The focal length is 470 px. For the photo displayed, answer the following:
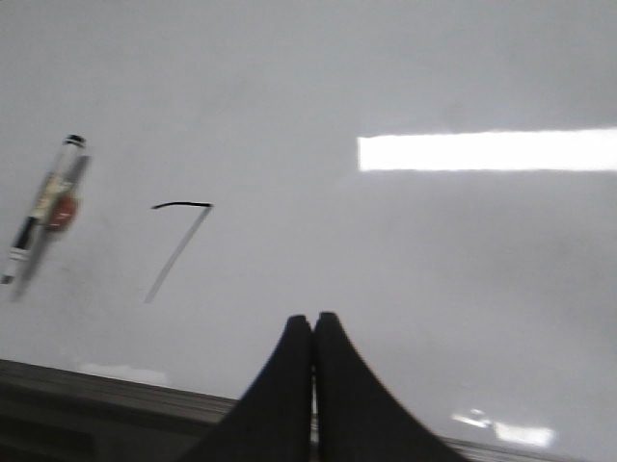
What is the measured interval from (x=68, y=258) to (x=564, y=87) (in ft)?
1.382

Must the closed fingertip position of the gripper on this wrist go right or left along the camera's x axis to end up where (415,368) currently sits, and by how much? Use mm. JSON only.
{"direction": "right", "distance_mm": 67}

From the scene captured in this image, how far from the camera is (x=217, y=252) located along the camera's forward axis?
1.234 ft

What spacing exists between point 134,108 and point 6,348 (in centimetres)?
23.8

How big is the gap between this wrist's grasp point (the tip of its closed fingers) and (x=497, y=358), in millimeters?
224

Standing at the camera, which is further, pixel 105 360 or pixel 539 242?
pixel 105 360

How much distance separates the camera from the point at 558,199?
12.82 inches

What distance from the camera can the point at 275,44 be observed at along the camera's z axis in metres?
0.435

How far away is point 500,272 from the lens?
0.318 metres

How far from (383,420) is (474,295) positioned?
26.6 centimetres

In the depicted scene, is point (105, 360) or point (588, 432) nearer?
point (588, 432)

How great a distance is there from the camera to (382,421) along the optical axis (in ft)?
0.229

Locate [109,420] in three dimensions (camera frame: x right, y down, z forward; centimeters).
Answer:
(-15.5, 15.2, 36.3)

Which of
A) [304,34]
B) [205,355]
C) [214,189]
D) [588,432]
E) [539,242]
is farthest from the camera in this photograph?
[304,34]

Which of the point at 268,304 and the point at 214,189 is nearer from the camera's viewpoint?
the point at 268,304

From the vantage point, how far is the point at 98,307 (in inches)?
15.18

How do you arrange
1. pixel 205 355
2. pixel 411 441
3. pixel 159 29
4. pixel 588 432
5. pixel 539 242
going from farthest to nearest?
pixel 159 29 → pixel 205 355 → pixel 539 242 → pixel 588 432 → pixel 411 441

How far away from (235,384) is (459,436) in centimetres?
15.2

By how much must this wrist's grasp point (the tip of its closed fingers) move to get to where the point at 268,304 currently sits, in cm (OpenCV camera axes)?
(-3.3, 3.0, 23.3)

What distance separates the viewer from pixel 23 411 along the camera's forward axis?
0.387 metres

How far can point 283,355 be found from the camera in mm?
91

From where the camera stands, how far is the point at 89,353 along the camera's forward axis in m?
0.373

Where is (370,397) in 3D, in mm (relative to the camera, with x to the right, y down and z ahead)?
(9, 29, 77)

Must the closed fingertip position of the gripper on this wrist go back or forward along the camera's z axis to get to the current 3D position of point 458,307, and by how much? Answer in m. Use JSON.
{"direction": "forward", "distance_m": 0.200}

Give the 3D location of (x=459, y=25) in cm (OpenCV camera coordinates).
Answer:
(12.0, -16.0, 38.8)

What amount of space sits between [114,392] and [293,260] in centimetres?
16.4

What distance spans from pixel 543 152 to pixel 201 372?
293 mm
